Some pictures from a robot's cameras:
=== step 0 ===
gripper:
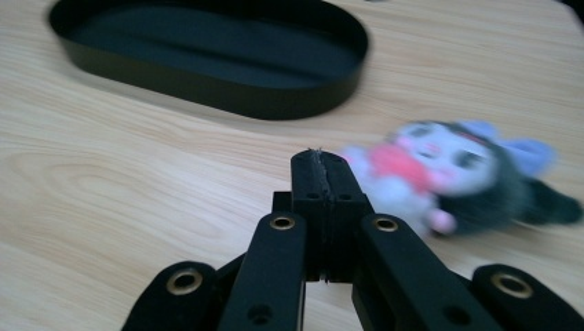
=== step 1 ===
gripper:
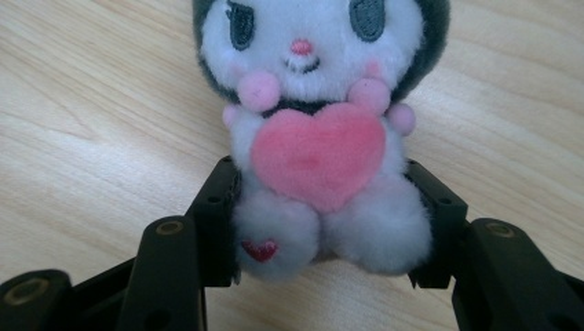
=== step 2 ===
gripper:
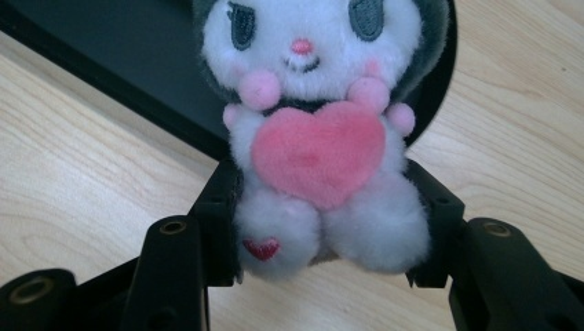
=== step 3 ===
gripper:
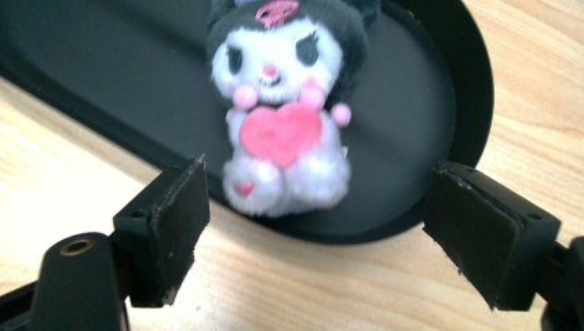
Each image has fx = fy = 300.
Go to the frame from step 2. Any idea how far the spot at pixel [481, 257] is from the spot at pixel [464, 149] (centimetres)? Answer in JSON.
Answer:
{"result_cm": 14.2}
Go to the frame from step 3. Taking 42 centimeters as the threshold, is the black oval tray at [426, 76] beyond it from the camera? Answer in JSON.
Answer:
{"result": false}
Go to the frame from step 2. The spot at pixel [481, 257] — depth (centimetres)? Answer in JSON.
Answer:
{"result_cm": 6.1}
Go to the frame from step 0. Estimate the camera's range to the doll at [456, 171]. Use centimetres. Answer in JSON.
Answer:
{"result_cm": 14.4}
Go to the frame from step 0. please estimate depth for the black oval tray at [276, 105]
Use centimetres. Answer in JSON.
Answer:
{"result_cm": 21.5}
